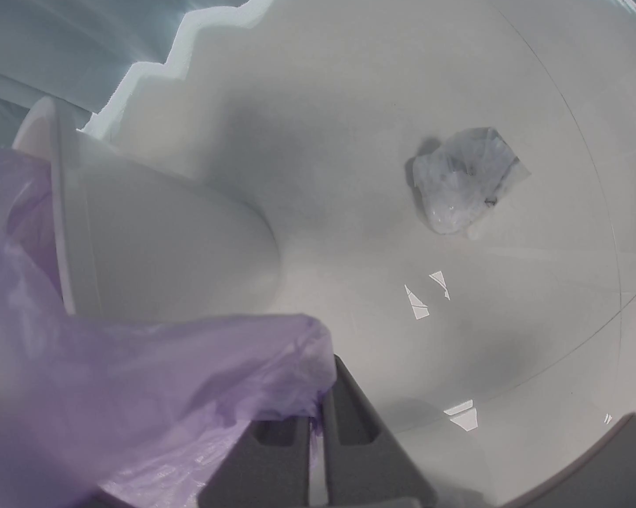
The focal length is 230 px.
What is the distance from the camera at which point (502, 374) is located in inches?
9.31

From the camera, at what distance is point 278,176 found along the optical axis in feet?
0.920

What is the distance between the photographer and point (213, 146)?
0.297 metres

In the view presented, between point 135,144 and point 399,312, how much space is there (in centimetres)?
53.0

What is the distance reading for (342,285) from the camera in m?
0.272

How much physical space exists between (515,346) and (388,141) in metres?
0.319

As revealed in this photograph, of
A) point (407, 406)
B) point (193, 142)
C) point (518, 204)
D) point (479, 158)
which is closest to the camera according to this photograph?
point (479, 158)

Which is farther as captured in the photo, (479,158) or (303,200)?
(303,200)

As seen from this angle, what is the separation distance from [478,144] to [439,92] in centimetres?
13.6

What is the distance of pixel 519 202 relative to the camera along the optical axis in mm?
223

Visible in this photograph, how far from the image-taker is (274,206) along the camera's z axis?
283mm

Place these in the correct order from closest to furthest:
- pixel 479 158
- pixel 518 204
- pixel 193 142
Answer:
pixel 479 158 → pixel 518 204 → pixel 193 142

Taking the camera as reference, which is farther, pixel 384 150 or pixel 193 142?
pixel 193 142

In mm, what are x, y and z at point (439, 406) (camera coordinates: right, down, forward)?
(166, 211, 255)

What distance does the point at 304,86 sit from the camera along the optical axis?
0.877ft

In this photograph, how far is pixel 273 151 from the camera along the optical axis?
28.0 cm

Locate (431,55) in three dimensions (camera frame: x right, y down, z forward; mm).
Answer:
(161, -279, 229)

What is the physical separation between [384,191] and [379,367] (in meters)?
0.221

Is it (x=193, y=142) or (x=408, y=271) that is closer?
(x=408, y=271)

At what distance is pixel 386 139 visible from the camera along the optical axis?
0.252 metres

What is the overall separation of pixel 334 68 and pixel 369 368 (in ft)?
1.340

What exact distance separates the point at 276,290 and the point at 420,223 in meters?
0.194

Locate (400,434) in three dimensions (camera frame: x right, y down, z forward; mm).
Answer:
(119, 264, 267)
